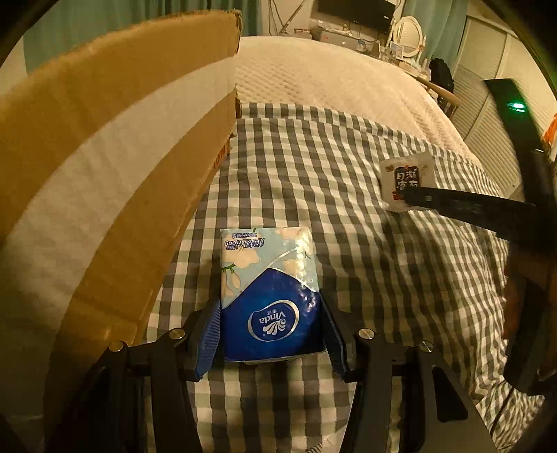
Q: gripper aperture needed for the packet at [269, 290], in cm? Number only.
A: 4.8
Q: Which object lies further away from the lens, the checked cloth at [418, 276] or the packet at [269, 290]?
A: checked cloth
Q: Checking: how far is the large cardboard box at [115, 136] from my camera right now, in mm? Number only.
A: 48
